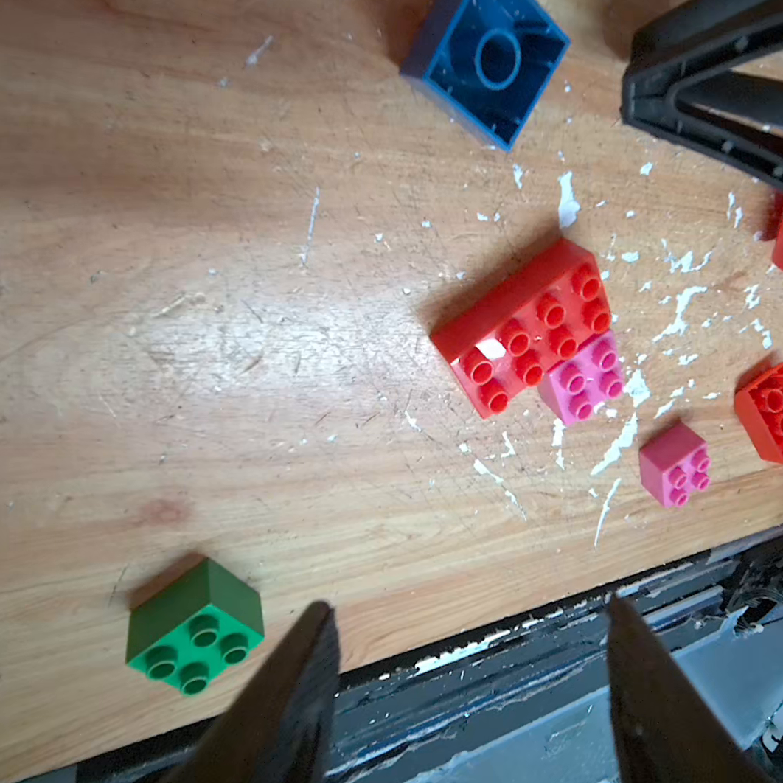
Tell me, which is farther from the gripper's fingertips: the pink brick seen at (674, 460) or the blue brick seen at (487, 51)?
The pink brick
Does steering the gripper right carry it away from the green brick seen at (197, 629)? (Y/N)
Y
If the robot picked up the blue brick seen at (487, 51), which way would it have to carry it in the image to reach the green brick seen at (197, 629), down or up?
Down
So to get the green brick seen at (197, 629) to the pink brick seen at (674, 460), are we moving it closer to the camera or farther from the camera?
Farther
